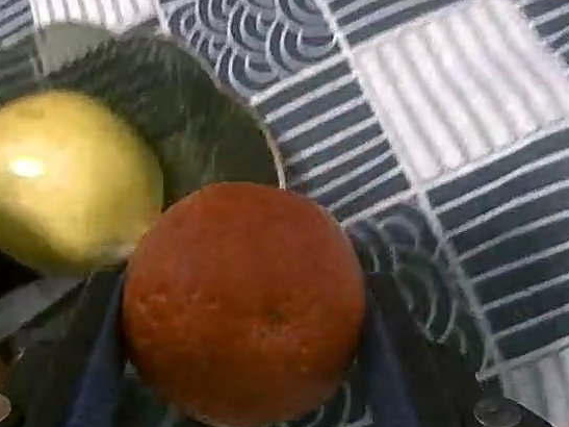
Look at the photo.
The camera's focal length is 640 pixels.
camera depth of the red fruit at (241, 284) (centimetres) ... 10
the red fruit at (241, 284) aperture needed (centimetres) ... 4
